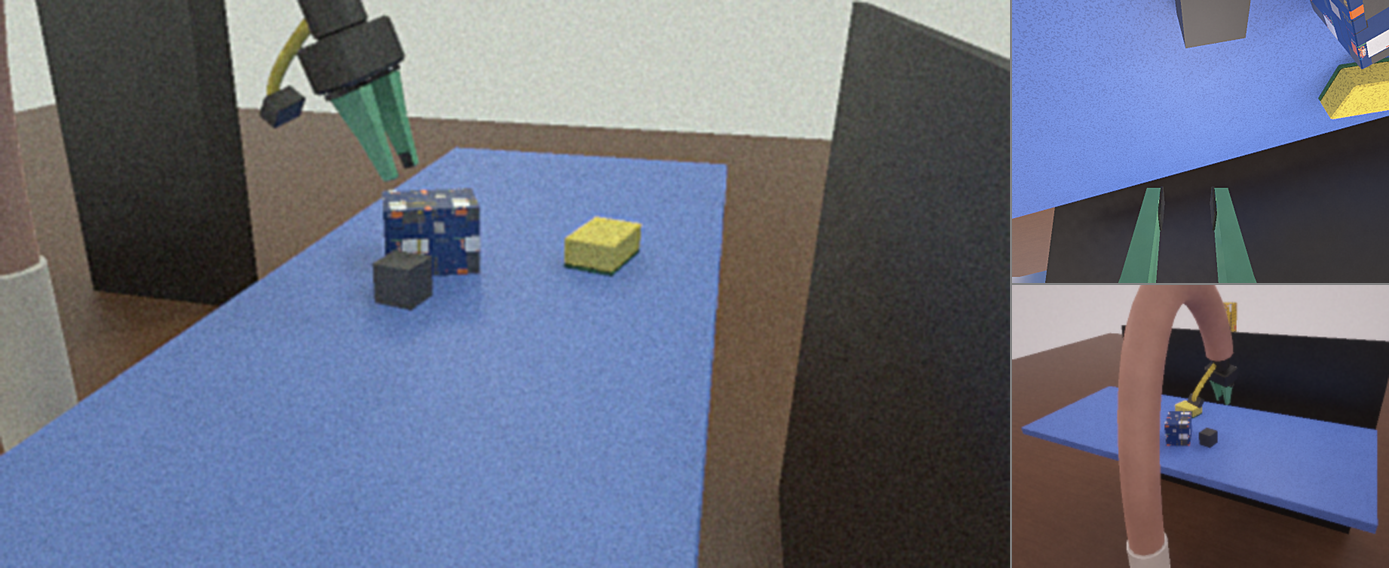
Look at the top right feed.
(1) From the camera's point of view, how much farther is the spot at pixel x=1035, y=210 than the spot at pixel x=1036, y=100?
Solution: roughly 25 centimeters
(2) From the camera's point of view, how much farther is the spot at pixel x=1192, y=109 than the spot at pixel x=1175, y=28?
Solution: roughly 11 centimeters
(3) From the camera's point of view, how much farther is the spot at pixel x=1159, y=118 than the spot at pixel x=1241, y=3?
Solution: roughly 17 centimeters
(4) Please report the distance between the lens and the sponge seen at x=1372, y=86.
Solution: roughly 29 centimeters
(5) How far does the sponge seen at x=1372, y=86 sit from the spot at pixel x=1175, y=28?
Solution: roughly 24 centimeters
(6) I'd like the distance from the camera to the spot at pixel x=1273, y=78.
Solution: roughly 31 centimeters
